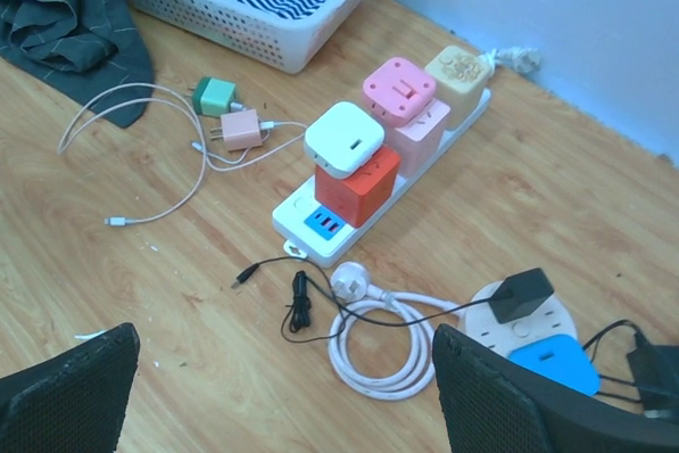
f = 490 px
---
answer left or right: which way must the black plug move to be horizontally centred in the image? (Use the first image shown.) Left
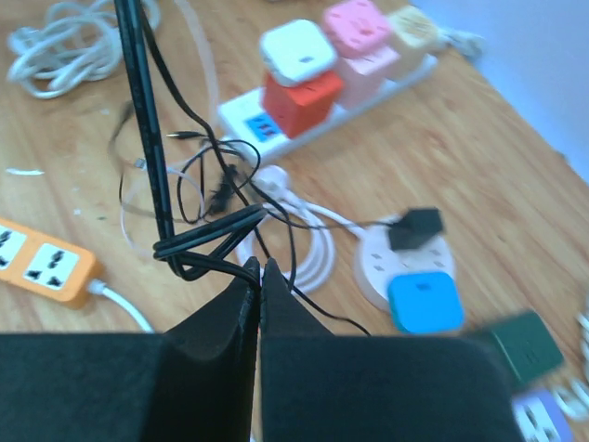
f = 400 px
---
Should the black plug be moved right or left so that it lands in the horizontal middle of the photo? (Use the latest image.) Left
